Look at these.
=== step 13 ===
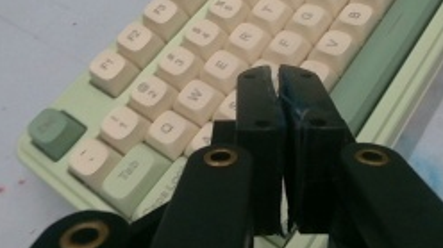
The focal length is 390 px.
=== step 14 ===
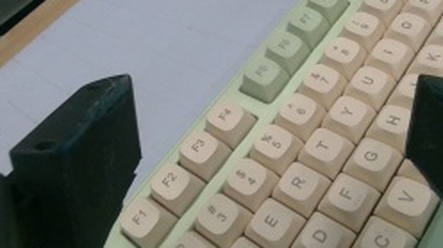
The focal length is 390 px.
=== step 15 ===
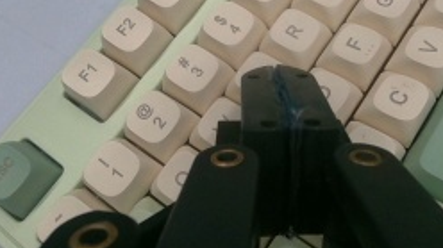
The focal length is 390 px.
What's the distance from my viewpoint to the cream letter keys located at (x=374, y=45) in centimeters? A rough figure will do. About 12 cm.
